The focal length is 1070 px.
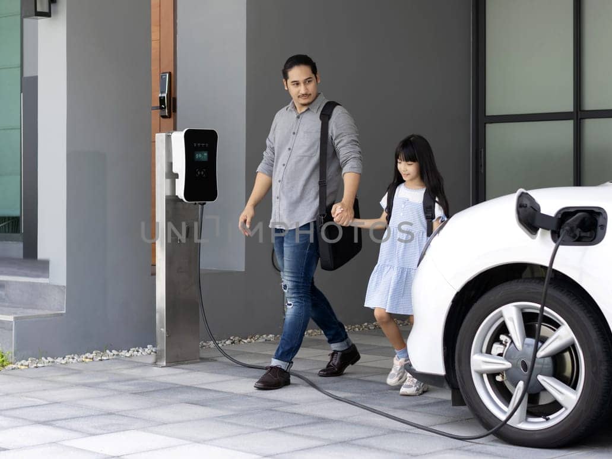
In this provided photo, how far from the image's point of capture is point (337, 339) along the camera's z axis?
6492 millimetres

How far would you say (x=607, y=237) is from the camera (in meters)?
4.24

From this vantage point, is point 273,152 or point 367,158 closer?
point 273,152

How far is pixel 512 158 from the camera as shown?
993 centimetres

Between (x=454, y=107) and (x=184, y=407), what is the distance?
209 inches

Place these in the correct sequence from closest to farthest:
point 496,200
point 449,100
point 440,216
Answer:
point 496,200 → point 440,216 → point 449,100

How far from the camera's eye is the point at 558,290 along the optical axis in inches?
171

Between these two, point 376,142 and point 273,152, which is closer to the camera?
point 273,152

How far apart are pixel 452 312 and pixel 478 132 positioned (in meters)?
5.60

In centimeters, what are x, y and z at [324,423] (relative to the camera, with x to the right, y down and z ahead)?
(9, 91, 505)

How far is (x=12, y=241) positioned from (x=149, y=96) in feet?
11.9

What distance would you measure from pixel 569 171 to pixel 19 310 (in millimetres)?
4994

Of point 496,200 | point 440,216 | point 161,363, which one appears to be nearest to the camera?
point 496,200

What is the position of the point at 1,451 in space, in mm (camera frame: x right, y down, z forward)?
(-1266, 924, 4411)

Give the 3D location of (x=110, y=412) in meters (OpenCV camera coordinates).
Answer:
(-0.98, 0.92, 5.31)

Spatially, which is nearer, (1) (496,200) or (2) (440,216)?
(1) (496,200)

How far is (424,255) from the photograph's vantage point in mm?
4877

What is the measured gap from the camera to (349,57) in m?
8.98

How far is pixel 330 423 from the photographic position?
5048 millimetres

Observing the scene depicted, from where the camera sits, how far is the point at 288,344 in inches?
238

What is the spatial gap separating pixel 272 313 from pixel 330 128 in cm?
269

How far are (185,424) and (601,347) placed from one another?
1.95 metres

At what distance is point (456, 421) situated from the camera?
16.7ft
